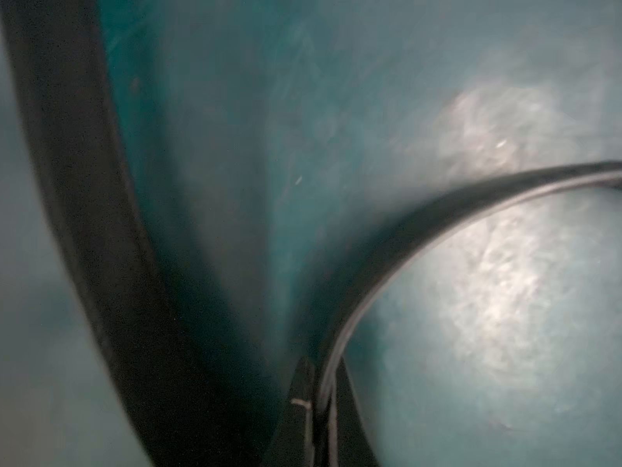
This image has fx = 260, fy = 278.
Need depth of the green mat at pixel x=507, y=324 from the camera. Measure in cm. 8.8
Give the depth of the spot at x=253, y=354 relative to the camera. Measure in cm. 10.5
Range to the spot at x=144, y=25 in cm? 9.7
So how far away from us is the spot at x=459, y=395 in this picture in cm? 9.3
